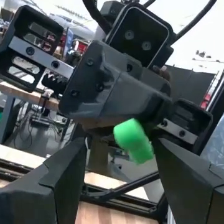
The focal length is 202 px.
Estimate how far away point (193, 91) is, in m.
3.549
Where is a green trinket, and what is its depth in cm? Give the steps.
Pixel: (133, 140)
Endpoints: (122, 148), (146, 135)
Apparent size = √((146 - 122)² + (148 - 135)²) = 27 px
Real size ≈ 1.3 cm
Distance from the camera = focal length × real size / apparent size = 202 × 1.3 / 27 = 9.7 cm
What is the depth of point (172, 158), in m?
0.086
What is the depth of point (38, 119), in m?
2.676
